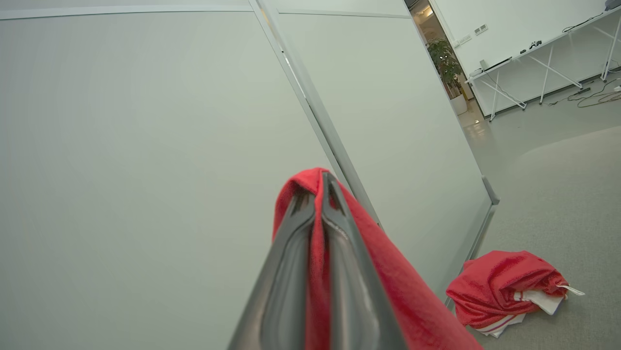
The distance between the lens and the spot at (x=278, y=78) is 67.6 cm.
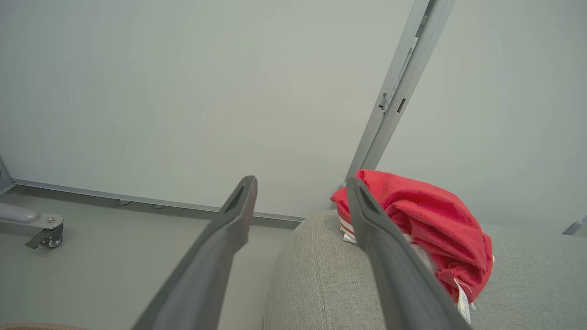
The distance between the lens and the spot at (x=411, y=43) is 49.0 cm.
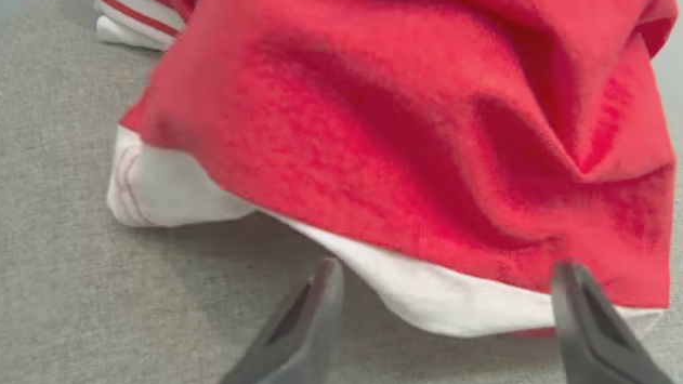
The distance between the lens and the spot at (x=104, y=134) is 20.8 cm.
